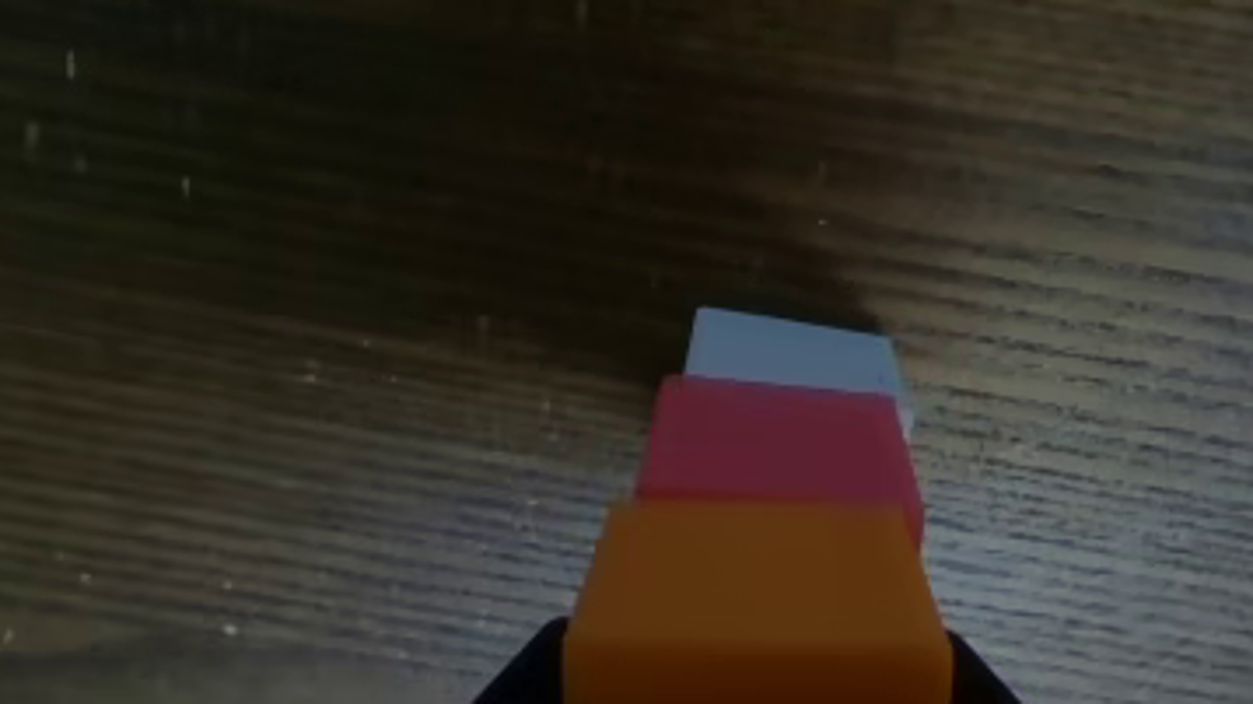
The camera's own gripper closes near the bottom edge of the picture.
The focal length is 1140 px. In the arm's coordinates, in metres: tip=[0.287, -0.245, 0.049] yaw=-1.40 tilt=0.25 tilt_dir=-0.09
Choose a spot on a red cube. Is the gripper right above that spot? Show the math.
Red cube: pixel (782, 446)
Spot straight below the gripper: (740, 696)
Error right in the image ≈ 0.004 m
Error up in the image ≈ 0.016 m
Image right, in the arm's axes = (cos(yaw), sin(yaw)) = (cos(-1.40), sin(-1.40)) = (0.170, -0.985)
Image up, in the arm's axes = (-sin(yaw), cos(yaw)) = (0.985, 0.170)
Move = error right * image right + error up * image up = 0.004 * (0.170, -0.985) + 0.016 * (0.985, 0.170) = (0.016, -0.001) m
Target = tip + move = (0.287, -0.245) + (0.016, -0.001) = (0.303, -0.246) m
Distance to move = sqrt(0.016^2 + (-0.001)^2) = 0.016 m
Lined up (within 0.02 m)? 0.016 < 0.02, so yes
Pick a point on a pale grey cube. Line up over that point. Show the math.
Pale grey cube: pixel (792, 355)
Spot straight below the gripper: (740, 696)
Error right in the image ≈ 0.006 m
Error up in the image ≈ 0.016 m
Image right, in the arm's axes = (cos(yaw), sin(yaw)) = (cos(-1.40), sin(-1.40)) = (0.170, -0.985)
Image up, in the arm's axes = (-sin(yaw), cos(yaw)) = (0.985, 0.170)
Move = error right * image right + error up * image up = 0.006 * (0.170, -0.985) + 0.016 * (0.985, 0.170) = (0.017, -0.003) m
Target = tip + move = (0.287, -0.245) + (0.017, -0.003) = (0.304, -0.248) m
Distance to move = sqrt(0.017^2 + (-0.003)^2) = 0.017 m
Lined up before the move (within 0.02 m)? 0.017 < 0.02, so yes
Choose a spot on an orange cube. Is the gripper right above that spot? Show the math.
Orange cube: pixel (761, 688)
Spot straight below the gripper: (740, 696)
Error right in the image ≈ 0.001 m
Error up in the image ≈ 0.013 m
Image right, in the arm's axes = (cos(yaw), sin(yaw)) = (cos(-1.40), sin(-1.40)) = (0.170, -0.985)
Image up, in the arm's axes = (-sin(yaw), cos(yaw)) = (0.985, 0.170)
Move = error right * image right + error up * image up = 0.001 * (0.170, -0.985) + 0.013 * (0.985, 0.170) = (0.013, 0.001) m
Target = tip + move = (0.287, -0.245) + (0.013, 0.001) = (0.300, -0.244) m
Distance to move = sqrt(0.013^2 + 0.001^2) = 0.013 m
Lined up (within 0.02 m)? 0.013 < 0.02, so yes
